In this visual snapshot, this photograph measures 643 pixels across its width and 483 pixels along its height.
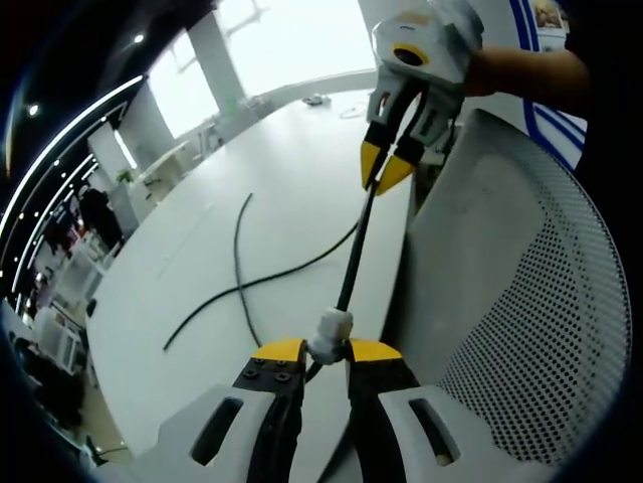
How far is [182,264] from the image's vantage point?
1.498 feet

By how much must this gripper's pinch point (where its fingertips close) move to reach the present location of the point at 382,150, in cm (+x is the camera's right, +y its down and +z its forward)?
(5.1, -14.7, 6.9)

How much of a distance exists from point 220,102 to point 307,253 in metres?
3.121

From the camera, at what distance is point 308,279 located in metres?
0.337

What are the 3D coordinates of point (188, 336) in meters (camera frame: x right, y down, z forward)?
(-0.253, 0.173, 0.309)

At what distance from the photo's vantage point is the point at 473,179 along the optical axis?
0.563ft

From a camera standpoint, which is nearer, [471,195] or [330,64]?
[471,195]

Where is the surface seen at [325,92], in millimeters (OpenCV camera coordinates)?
(3, -1676, 1938)

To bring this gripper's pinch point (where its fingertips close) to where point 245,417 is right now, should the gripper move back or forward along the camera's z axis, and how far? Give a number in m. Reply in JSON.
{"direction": "back", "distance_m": 0.073}

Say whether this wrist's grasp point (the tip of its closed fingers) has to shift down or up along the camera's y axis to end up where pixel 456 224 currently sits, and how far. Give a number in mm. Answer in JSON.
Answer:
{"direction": "up", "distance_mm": 79}

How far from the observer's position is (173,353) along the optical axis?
0.288 metres

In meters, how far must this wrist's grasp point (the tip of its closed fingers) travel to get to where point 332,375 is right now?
0.153

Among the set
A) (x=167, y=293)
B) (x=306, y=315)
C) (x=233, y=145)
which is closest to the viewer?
(x=306, y=315)

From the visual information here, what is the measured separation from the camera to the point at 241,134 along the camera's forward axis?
51.14 inches

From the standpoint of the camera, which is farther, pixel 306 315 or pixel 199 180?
pixel 199 180

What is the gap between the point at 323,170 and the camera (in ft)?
1.852

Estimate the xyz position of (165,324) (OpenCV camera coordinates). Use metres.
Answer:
(-0.343, 0.174, 0.339)

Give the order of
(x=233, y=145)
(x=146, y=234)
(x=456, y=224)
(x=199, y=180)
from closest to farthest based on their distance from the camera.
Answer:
(x=456, y=224) → (x=146, y=234) → (x=199, y=180) → (x=233, y=145)

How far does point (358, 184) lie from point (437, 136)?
0.331 m

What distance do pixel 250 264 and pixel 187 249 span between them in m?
0.253

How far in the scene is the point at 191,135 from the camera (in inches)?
108.17

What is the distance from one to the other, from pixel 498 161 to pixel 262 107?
276.1cm

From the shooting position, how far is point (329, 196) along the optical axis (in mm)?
473

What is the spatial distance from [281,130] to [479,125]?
1058mm

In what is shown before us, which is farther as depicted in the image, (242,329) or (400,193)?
(400,193)

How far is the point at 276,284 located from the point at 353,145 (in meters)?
0.510

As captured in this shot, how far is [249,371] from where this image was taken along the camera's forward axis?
0.225ft
